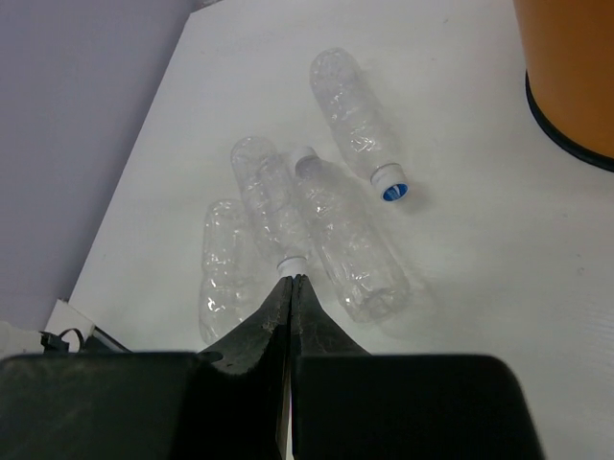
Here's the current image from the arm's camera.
(1) Estimate, in the real 3D scene, the distance from the surface at <120, 269> to the surface at <89, 103>.
Solution: 13.9 inches.
(2) what's the real distance the surface at <282, 272> to the surface at <493, 110>
Solution: 10.1 inches.
(3) Let me know the depth of the surface at <493, 110>.
Solution: 13.9 inches.
(4) Which sits in front relative to the camera, the surface at <120, 269> or the surface at <282, 272>?
Solution: The surface at <282, 272>.
